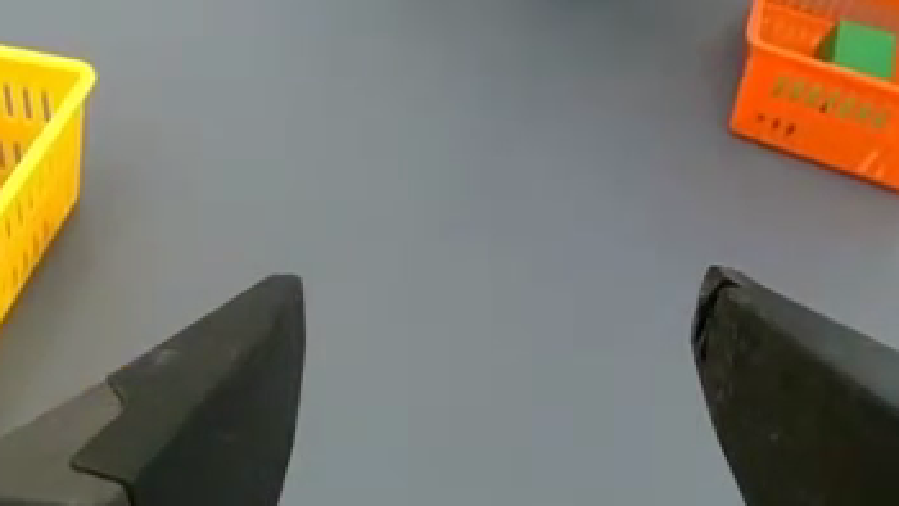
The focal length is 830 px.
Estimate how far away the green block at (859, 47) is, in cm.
40.3
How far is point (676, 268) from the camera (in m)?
0.333
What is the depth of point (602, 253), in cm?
33.4
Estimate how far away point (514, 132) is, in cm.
37.9
